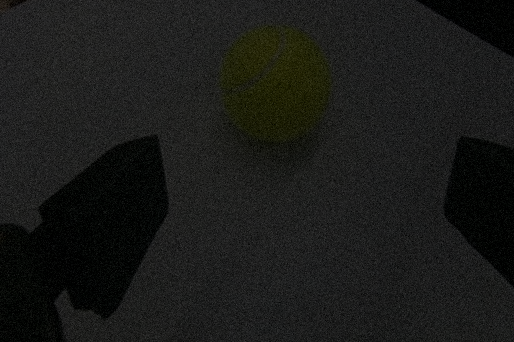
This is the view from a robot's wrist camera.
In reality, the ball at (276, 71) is 6.1 centimeters wide.
